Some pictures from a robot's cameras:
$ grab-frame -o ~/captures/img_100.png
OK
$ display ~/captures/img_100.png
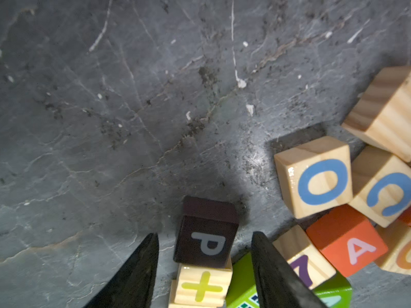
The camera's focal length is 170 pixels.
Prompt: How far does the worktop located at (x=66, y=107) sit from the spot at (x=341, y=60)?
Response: 12.7 cm

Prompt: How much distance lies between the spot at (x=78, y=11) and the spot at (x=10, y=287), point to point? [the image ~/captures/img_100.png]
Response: 16.0 cm

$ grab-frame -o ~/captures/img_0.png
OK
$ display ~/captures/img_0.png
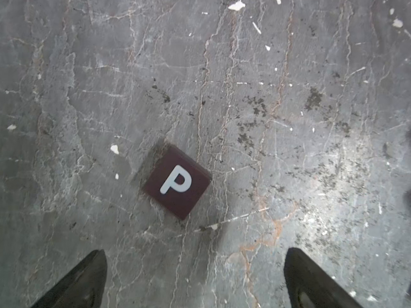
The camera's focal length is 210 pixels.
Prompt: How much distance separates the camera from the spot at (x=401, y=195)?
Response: 13.4 cm

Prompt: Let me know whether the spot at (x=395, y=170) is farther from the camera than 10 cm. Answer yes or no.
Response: yes

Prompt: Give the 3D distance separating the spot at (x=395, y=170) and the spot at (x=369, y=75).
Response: 5.4 cm

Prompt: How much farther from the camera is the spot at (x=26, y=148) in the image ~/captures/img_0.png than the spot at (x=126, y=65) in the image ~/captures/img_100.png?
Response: 5.5 cm

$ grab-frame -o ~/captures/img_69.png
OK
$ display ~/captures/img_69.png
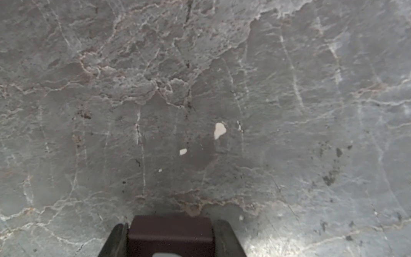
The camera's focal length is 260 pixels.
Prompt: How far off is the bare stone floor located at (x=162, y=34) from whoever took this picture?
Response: 9.2 cm

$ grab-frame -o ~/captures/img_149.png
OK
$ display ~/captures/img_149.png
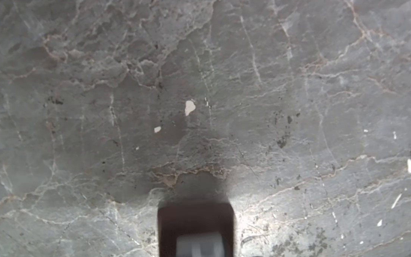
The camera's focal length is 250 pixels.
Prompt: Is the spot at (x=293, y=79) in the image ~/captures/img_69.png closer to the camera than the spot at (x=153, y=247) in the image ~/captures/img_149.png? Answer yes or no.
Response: yes

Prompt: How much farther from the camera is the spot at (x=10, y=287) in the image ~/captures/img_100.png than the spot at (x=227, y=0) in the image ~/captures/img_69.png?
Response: 2.3 cm

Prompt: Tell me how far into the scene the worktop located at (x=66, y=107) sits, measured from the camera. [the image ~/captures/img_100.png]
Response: 7.8 cm

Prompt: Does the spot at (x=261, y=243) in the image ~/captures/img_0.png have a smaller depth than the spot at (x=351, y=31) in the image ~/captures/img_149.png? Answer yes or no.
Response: no

